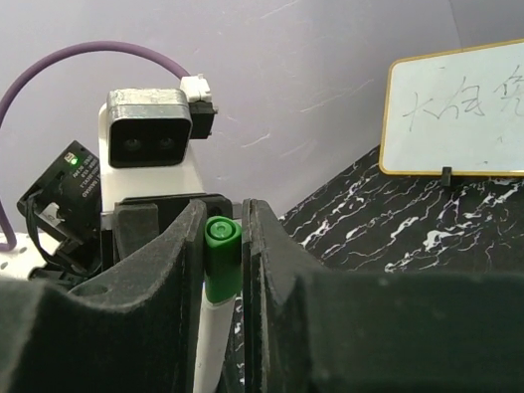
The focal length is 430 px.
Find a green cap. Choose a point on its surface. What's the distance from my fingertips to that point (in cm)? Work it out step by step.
Where the fingertips would meet: pixel (225, 208), depth ≈ 14.9 cm
Green cap: pixel (223, 231), depth ≈ 12.8 cm
Ahead = object depth - fingertip depth = 12.8 - 14.9 = -2.1 cm
Right of the fingertips ≈ 0.1 cm
Down from the fingertips ≈ 0.4 cm
Distance = √(ahead² + right² + down²) = √((-2.1)² + 0.1² + 0.4²) = 2.1 cm
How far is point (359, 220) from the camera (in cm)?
71.1
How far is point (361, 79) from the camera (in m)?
0.820
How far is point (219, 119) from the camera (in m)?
0.748
